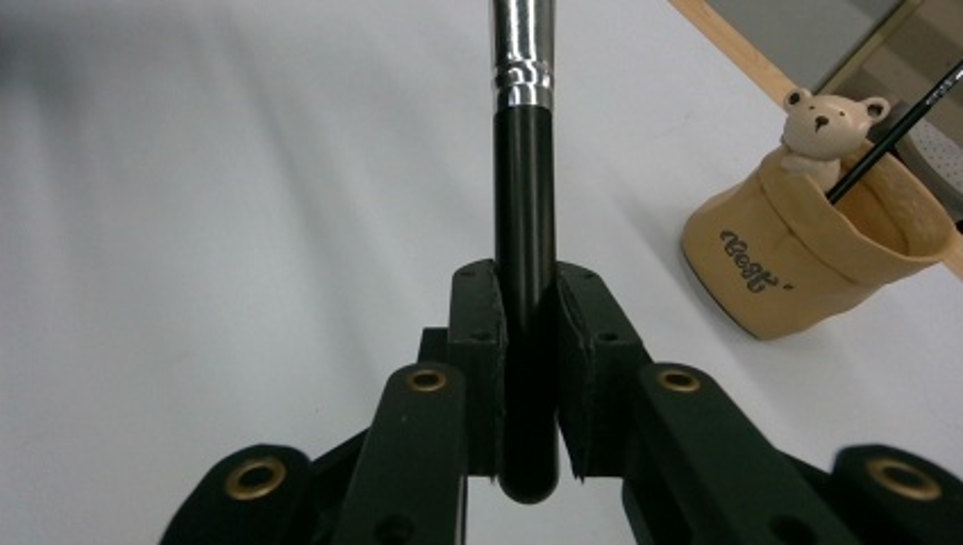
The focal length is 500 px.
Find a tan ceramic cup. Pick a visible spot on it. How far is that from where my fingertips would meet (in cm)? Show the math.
Where the fingertips would meet: pixel (519, 301), depth ≈ 11.2 cm
Tan ceramic cup: pixel (791, 255), depth ≈ 21.1 cm
Forward = object depth - fingertip depth = 21.1 - 11.2 = 9.9 cm
Right of the fingertips ≈ 12.5 cm
Down from the fingertips ≈ -1.4 cm
Straight-line distance = √(forward² + right² + down²) = √(9.9² + 12.5² + (-1.4)²) = 16.0 cm
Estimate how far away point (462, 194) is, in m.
0.25
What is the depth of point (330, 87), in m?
0.27
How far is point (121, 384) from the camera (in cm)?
16.8
